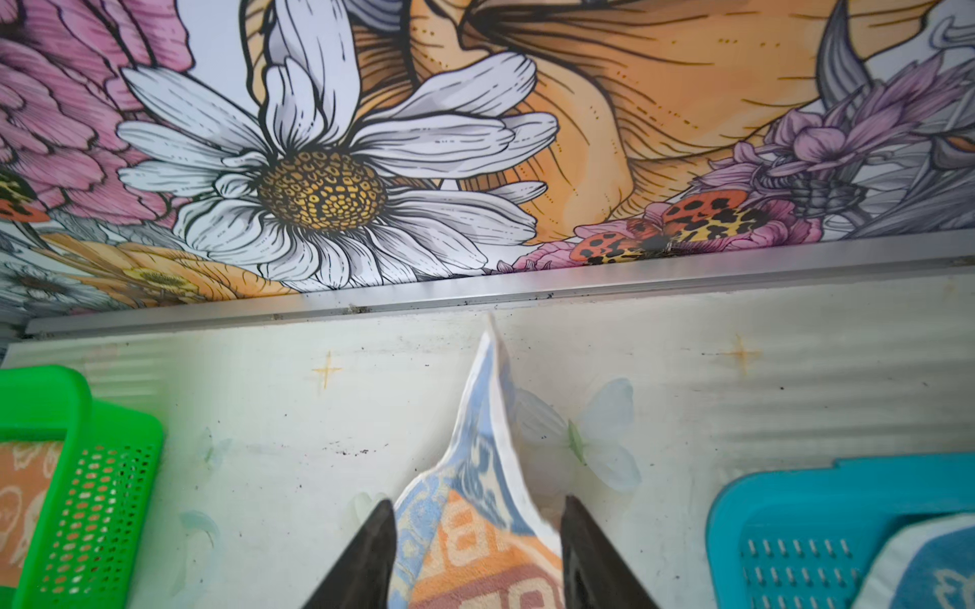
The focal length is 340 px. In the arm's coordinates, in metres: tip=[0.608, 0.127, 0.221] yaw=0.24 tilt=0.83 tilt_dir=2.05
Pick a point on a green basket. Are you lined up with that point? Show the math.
Green basket: at (79, 561)
Going straight down, the gripper lands at: (536, 471)
Offset right in the picture: about -0.381 m
Offset up in the picture: about -0.065 m
Picture right, in the arm's axes = (cos(yaw), sin(yaw)) = (cos(0.24), sin(0.24)) = (0.971, 0.238)
Picture up, in the arm's axes = (-sin(yaw), cos(yaw)) = (-0.238, 0.971)
Move = offset right * picture right + offset up * picture up = -0.381 * (0.971, 0.238) + (-0.065) * (-0.238, 0.971) = (-0.354, -0.154) m
New position = tip + move = (0.608, 0.127) + (-0.354, -0.154) = (0.254, -0.027) m
Distance to move = sqrt((-0.354)^2 + (-0.154)^2) = 0.386 m
Lined up (within 0.02 m)? 0.386 >= 0.02, so no
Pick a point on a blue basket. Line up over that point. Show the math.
Blue basket: at (800, 529)
Going straight down, the gripper lands at: (536, 471)
Offset right in the picture: about 0.176 m
Offset up in the picture: about -0.032 m
Picture right, in the arm's axes = (cos(yaw), sin(yaw)) = (cos(0.24), sin(0.24)) = (0.971, 0.238)
Picture up, in the arm's axes = (-sin(yaw), cos(yaw)) = (-0.238, 0.971)
Move = offset right * picture right + offset up * picture up = 0.176 * (0.971, 0.238) + (-0.032) * (-0.238, 0.971) = (0.179, 0.011) m
New position = tip + move = (0.608, 0.127) + (0.179, 0.011) = (0.787, 0.138) m
Distance to move = sqrt(0.179^2 + 0.011^2) = 0.179 m
Already lined up (within 0.02 m)? 0.179 >= 0.02, so no
